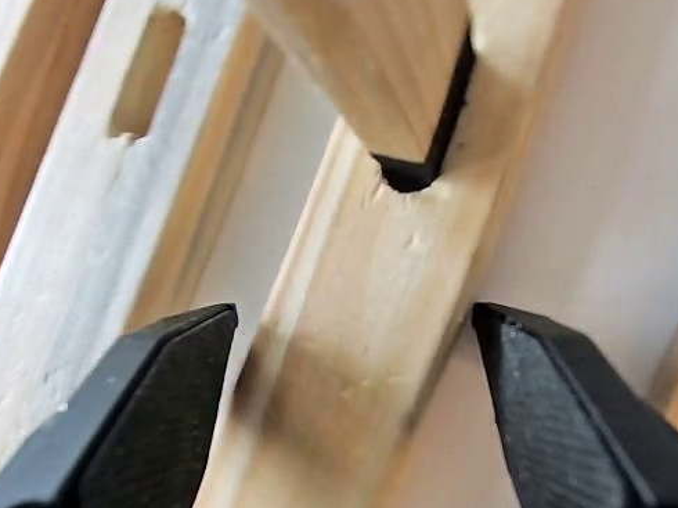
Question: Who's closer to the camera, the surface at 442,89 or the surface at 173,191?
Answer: the surface at 442,89

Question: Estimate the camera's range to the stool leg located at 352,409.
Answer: 0.086 m

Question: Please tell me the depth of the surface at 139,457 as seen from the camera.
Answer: 0.061 m

